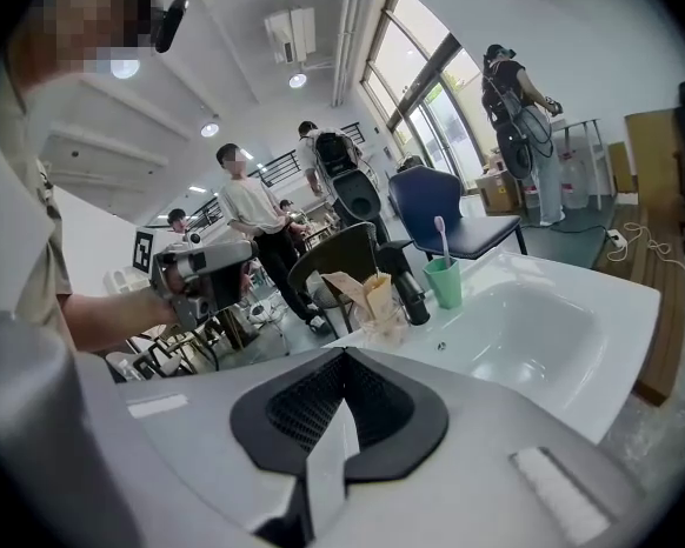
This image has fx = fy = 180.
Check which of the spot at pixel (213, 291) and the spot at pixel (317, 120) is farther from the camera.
the spot at pixel (317, 120)
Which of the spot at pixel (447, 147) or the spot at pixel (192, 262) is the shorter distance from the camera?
the spot at pixel (192, 262)
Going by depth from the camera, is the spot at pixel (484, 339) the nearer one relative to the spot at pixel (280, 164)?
yes
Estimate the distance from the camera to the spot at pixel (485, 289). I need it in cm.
approx. 31.3cm
